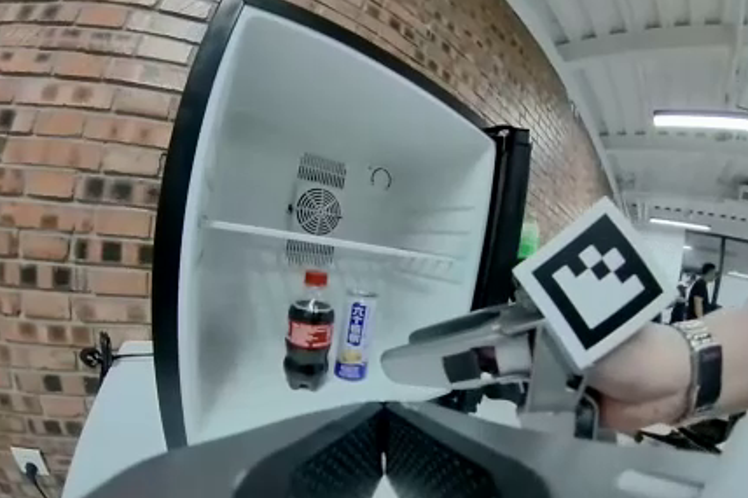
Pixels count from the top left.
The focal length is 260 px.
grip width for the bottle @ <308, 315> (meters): 0.054
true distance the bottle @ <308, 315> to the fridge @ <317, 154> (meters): 0.281
